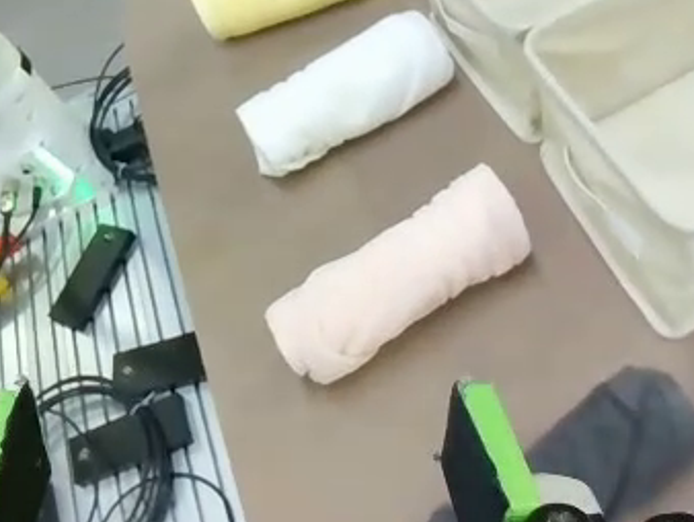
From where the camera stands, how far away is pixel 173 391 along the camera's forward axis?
0.82 metres

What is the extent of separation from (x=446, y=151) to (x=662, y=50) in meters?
0.22

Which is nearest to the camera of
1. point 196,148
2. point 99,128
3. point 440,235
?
point 440,235

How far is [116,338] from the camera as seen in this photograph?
891 millimetres

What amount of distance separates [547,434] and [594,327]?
0.388 feet

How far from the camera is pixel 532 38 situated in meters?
0.54

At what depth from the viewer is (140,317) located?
896 millimetres

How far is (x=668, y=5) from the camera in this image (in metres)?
0.57

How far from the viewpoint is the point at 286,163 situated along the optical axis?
2.276ft

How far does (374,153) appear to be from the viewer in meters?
0.72

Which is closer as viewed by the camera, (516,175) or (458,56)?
(516,175)

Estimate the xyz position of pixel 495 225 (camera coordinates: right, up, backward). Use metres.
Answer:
(0.114, 0.026, -0.563)

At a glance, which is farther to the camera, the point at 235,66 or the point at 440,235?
the point at 235,66

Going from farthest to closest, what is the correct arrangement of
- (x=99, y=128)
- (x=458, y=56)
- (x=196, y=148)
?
(x=99, y=128) > (x=196, y=148) > (x=458, y=56)

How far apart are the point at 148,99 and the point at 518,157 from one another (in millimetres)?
458

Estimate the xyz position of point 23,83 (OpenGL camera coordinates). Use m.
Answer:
(-0.434, 0.239, -0.919)

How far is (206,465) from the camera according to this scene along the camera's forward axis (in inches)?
30.20

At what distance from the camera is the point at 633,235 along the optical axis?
0.50 m

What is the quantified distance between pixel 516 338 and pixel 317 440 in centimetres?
17.8

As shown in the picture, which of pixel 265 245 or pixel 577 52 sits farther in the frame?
pixel 265 245

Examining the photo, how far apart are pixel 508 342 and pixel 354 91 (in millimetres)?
271

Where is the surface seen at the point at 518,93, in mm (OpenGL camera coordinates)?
(156, 146, -644)

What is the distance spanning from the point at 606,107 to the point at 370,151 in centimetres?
23.1
